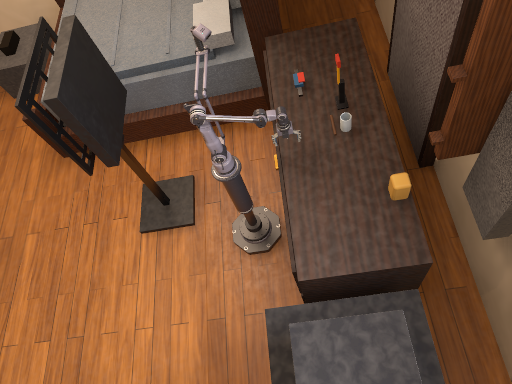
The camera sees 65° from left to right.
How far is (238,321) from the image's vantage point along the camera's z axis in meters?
2.692

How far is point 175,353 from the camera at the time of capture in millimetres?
2673

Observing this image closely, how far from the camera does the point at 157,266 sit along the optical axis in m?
3.003

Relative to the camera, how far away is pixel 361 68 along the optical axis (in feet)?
7.510

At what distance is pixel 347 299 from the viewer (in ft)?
5.579

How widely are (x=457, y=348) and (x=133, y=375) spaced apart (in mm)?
2040

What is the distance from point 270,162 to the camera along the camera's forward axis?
10.655 ft

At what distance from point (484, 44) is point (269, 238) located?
74.09 inches

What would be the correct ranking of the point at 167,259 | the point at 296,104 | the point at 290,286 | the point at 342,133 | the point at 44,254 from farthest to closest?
1. the point at 44,254
2. the point at 167,259
3. the point at 290,286
4. the point at 296,104
5. the point at 342,133

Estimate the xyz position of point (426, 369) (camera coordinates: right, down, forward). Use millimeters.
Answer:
(646, 672, 1523)

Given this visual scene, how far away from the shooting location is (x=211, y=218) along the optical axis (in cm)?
310.8

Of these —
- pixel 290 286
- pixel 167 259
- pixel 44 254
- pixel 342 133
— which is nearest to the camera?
pixel 342 133

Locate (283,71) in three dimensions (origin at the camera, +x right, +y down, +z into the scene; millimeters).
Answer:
(164, -718, 2396)

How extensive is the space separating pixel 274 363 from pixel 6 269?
264.8 centimetres

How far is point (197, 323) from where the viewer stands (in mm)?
2740

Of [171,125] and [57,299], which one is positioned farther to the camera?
[171,125]

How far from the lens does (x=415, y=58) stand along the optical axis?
2.630 metres

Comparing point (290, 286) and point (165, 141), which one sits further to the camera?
point (165, 141)

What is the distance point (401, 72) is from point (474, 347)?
1932mm

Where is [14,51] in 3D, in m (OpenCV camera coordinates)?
(-2.395, -1.393, 3.985)

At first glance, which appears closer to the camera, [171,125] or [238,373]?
[238,373]

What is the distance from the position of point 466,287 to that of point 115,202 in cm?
268.0

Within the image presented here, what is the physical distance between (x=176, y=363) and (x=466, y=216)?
6.805 feet
